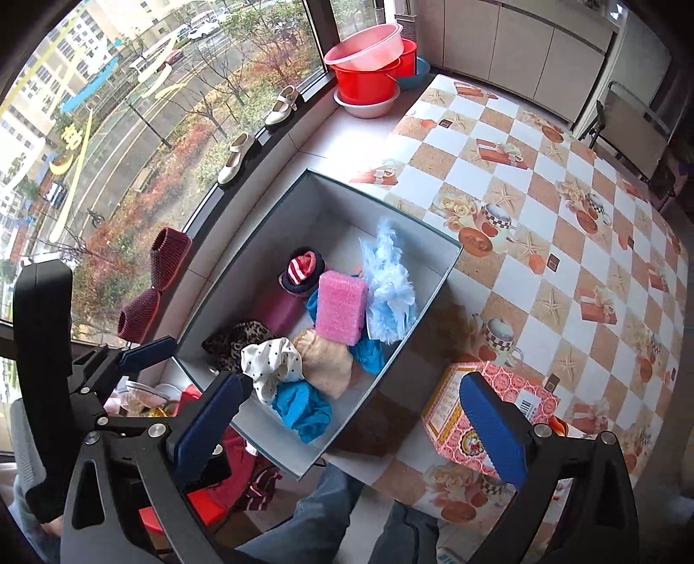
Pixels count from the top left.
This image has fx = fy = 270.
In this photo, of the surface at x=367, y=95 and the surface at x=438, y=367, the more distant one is the surface at x=367, y=95.
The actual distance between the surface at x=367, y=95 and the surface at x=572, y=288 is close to 118.9 centimeters.
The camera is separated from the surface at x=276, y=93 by 100.9 centimeters.
